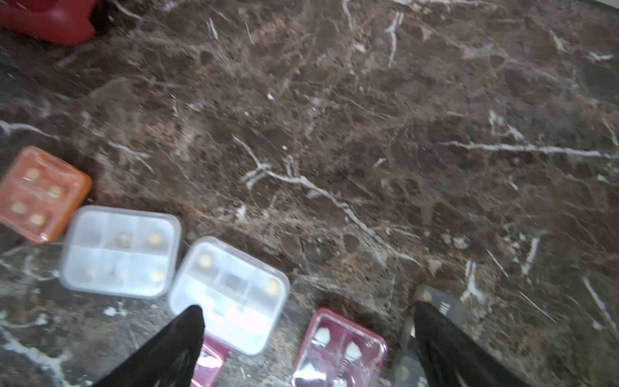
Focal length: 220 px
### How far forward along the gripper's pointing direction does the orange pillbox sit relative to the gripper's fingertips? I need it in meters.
The orange pillbox: 0.117 m.

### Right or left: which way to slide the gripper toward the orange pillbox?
Confirmed: left.

